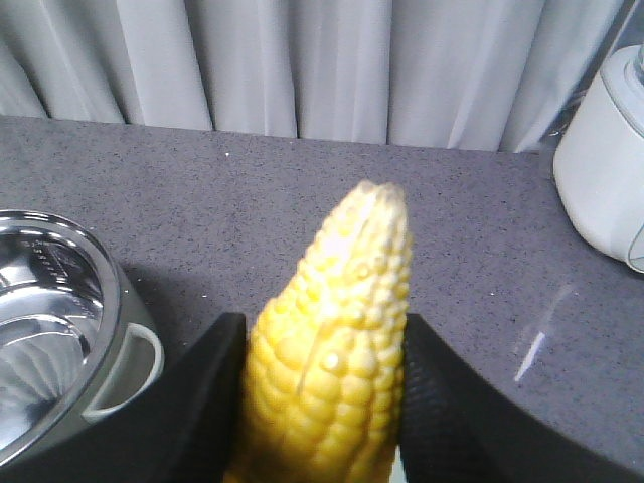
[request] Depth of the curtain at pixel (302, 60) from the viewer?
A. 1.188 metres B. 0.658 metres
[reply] B
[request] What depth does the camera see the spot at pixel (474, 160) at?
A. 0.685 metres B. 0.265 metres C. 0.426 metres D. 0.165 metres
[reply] A
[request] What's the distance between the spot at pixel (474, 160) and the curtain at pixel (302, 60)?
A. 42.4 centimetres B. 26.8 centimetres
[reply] B
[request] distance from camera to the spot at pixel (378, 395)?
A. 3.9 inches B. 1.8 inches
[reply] A
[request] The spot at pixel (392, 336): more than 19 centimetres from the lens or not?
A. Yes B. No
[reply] B
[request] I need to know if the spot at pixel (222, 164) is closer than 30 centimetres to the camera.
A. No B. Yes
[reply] A
